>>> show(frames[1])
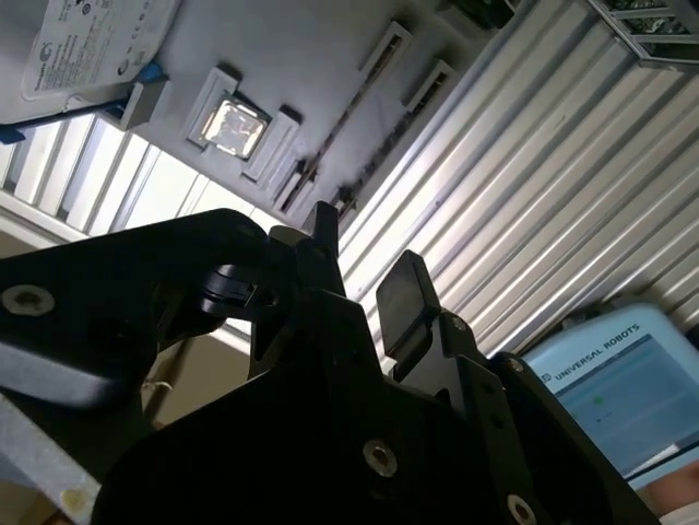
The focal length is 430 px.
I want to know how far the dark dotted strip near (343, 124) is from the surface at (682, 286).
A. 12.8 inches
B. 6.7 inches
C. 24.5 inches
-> A.
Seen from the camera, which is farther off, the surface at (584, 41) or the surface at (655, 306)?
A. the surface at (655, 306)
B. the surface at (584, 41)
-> A.
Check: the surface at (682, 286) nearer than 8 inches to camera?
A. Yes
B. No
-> B.
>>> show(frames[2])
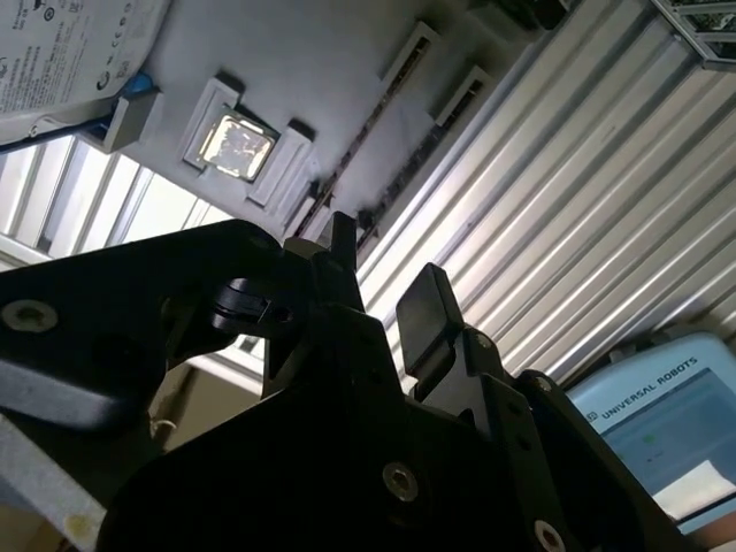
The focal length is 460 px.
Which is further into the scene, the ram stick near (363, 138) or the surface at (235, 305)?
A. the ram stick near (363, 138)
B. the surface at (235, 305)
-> A.
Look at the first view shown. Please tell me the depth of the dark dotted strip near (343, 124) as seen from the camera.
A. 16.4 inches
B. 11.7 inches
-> B.
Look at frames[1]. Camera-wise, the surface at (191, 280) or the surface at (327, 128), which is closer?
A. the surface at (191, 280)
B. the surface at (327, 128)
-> A.
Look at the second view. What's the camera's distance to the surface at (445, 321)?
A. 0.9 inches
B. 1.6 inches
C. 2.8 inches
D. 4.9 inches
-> D.
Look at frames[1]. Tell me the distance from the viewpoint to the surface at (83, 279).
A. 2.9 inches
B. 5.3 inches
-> A.
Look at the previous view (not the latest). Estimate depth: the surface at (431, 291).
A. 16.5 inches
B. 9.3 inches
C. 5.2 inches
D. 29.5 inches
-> C.
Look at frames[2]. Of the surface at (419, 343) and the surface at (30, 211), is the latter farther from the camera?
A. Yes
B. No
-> A.
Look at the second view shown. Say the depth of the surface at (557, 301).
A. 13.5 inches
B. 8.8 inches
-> A.
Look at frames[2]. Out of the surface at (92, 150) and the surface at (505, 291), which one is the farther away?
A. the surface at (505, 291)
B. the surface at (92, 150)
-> A.
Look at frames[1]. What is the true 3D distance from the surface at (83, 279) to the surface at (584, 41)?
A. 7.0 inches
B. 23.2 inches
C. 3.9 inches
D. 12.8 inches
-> D.
